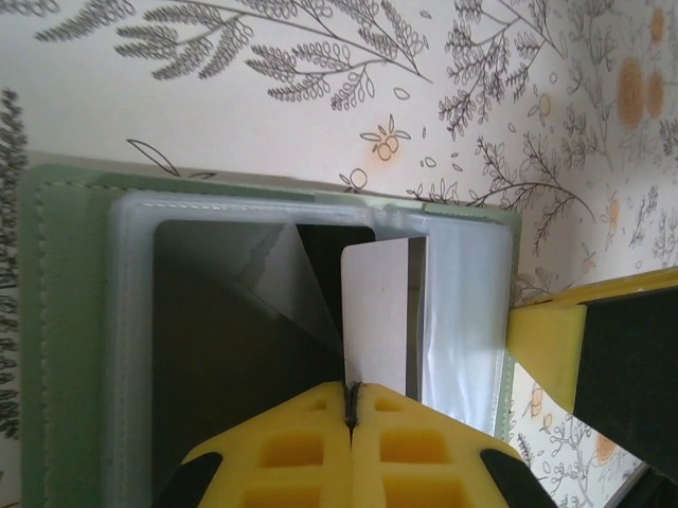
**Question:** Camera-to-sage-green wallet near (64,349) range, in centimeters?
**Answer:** 7.6 cm.

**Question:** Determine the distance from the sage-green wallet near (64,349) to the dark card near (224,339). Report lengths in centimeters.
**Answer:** 3.1 cm.

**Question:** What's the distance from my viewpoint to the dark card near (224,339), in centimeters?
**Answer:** 9.4 cm.

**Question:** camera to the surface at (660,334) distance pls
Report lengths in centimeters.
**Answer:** 11.5 cm.

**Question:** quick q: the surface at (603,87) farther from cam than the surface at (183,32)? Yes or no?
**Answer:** Yes.

